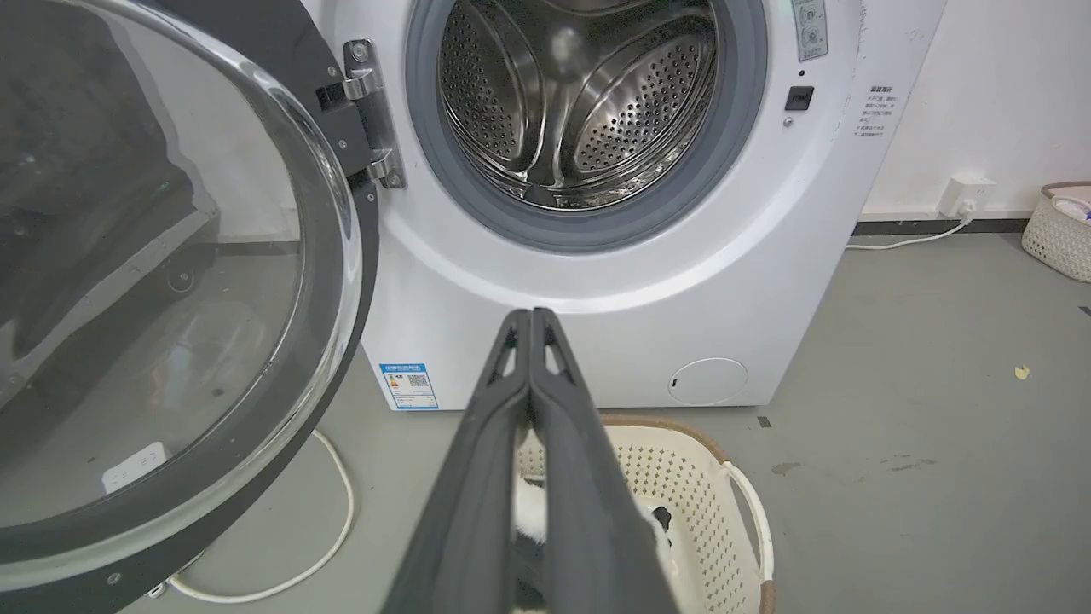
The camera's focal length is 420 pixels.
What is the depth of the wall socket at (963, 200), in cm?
95.0
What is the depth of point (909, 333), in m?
0.80
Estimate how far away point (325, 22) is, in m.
0.35
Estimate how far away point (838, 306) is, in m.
0.87
